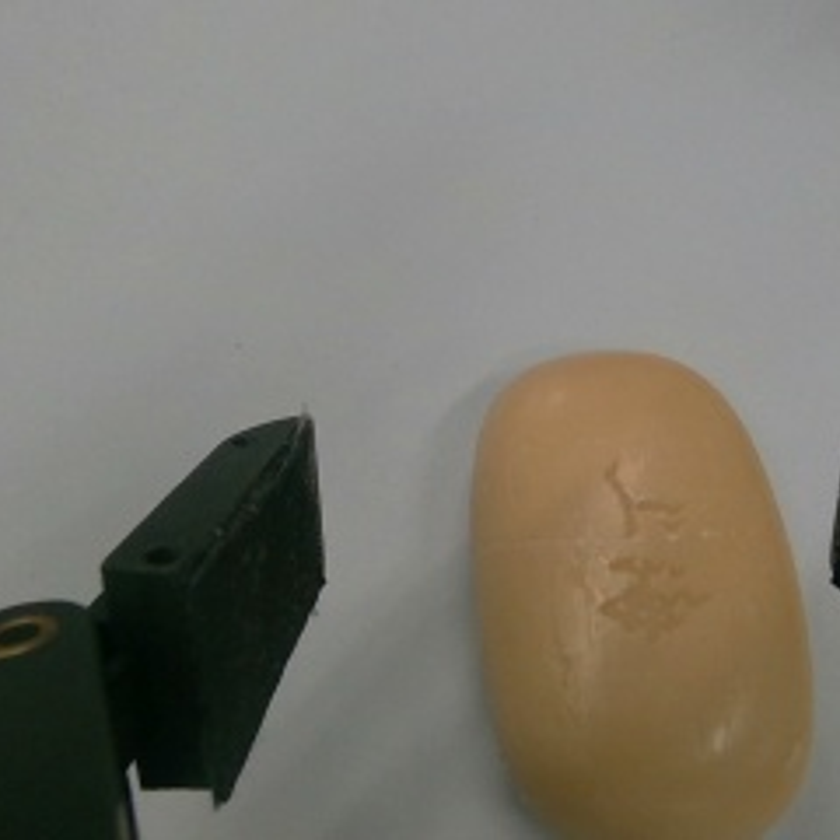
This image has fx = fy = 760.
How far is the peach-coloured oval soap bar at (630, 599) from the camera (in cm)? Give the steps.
True span ≈ 5.5 cm
Endpoints: (482, 615), (796, 583)
Span in the image = √((796 − 482)² + (615 − 583)²) = 316 px
Distance = focal length × true span ÷ span in the image = 760 × 5.5 ÷ 316 = 13.2 cm
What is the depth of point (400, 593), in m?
0.150
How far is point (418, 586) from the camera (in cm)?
15.1
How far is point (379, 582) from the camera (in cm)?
15.1
